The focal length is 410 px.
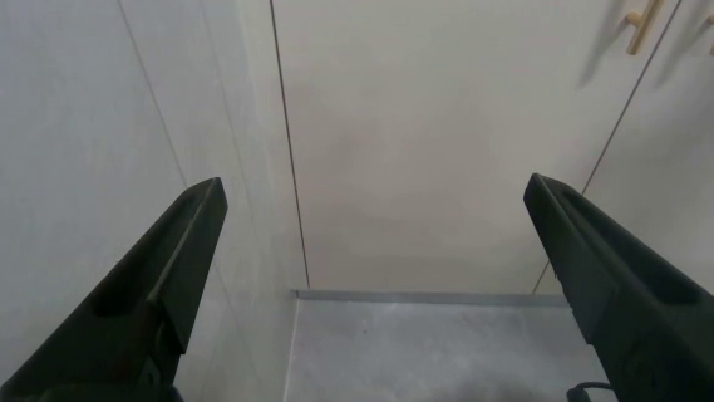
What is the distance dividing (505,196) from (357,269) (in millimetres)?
256

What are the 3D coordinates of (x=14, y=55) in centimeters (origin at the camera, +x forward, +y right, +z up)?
(14.4, -12.4, 5.2)

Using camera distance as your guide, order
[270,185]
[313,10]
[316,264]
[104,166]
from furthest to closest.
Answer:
[316,264] → [270,185] → [313,10] → [104,166]

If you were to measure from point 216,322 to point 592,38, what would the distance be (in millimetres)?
460

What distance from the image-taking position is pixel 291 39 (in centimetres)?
40.8

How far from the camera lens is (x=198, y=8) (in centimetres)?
29.9

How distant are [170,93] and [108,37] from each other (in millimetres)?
64

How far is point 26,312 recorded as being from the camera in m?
0.152

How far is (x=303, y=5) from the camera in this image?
387mm

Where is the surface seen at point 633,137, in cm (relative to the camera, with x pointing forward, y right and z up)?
(50.2, 33.6, 7.7)

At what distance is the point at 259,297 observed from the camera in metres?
0.493

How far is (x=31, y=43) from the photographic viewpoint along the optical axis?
15.2cm

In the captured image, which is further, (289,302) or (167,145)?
(289,302)

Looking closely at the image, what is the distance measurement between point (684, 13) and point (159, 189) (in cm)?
50.3

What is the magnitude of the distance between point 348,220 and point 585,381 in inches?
21.57

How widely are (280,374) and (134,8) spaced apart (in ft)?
1.885

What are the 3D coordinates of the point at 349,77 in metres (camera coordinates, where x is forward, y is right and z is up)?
(0.438, -0.008, 0.132)

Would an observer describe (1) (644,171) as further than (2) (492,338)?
No

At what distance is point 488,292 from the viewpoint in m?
0.721

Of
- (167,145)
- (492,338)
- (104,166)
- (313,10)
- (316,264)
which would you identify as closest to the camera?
(104,166)

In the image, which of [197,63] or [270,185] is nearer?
[197,63]

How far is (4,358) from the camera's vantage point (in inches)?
5.63

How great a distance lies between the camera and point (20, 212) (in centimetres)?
14.8
